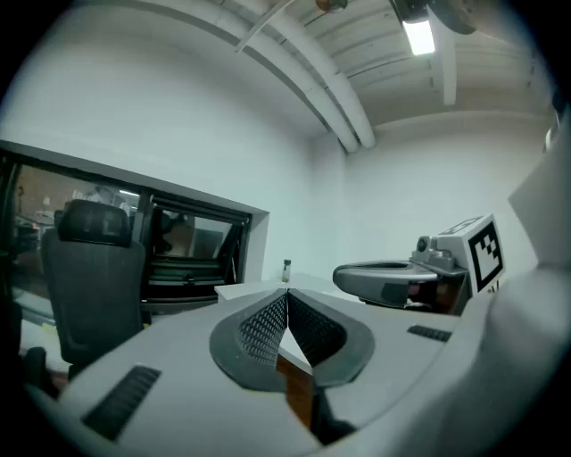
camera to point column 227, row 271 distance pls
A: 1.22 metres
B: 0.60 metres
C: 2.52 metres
A
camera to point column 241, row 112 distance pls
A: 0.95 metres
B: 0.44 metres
A
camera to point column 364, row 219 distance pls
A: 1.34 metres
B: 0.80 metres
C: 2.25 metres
A
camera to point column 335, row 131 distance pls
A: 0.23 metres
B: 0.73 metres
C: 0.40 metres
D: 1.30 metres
D
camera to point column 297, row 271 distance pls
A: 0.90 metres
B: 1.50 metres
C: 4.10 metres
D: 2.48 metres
B
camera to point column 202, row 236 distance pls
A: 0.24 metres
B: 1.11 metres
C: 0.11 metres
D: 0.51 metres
B
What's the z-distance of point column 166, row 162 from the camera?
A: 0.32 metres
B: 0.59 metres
B
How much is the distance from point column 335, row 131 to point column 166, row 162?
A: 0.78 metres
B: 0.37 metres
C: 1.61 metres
C
